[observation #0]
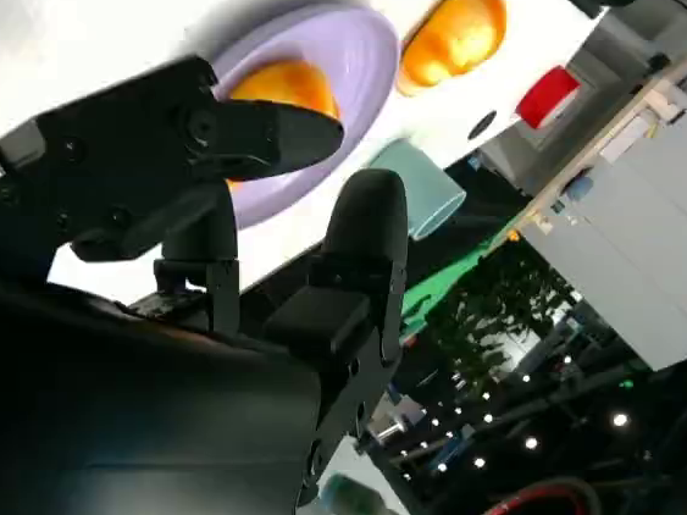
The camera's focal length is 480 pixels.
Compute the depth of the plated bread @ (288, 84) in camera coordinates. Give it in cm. 28
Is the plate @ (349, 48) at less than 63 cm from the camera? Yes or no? Yes
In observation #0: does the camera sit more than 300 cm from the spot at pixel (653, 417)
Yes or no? Yes
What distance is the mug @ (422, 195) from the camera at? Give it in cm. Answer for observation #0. 52
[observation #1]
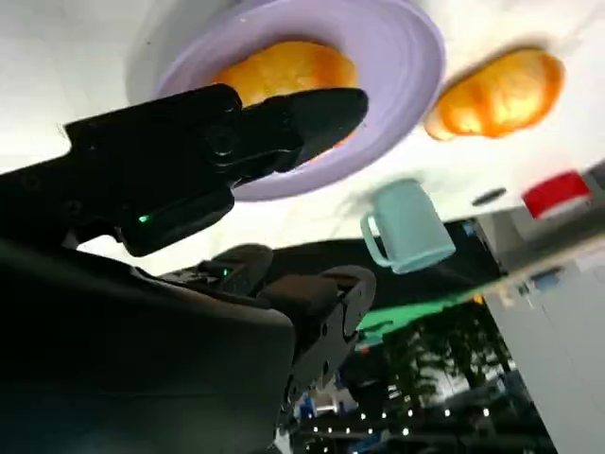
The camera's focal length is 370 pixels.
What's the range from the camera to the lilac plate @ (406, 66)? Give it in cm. 25
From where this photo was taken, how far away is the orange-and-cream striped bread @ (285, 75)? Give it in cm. 20
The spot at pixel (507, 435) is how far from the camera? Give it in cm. 420
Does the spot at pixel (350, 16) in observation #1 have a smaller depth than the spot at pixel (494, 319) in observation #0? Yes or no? Yes
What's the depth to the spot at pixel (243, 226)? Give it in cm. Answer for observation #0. 38
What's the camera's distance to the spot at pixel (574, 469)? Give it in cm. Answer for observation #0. 457
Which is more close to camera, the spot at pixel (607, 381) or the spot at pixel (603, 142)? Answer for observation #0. spot at pixel (603, 142)
